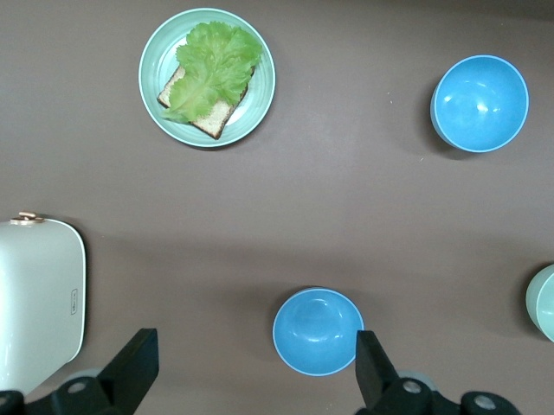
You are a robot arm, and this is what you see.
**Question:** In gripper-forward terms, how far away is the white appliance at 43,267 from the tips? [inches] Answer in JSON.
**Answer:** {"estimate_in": 10.2}

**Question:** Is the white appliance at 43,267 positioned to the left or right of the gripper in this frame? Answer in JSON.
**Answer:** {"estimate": "left"}

